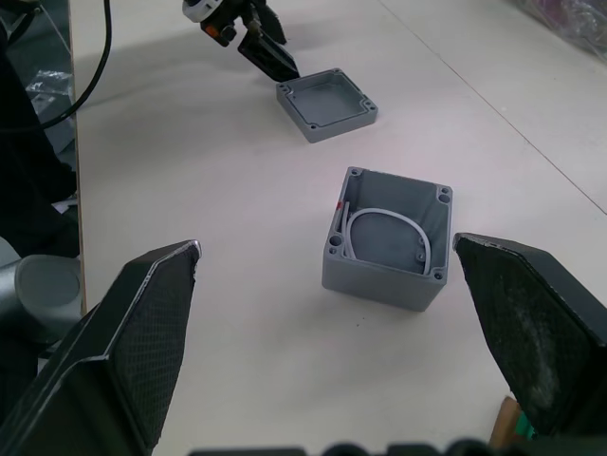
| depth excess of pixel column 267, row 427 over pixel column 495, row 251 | 0.11 m |
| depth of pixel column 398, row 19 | 0.47 m |
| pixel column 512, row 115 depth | 0.36 m |
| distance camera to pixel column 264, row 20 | 0.37 m |
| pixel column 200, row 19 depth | 0.34 m |
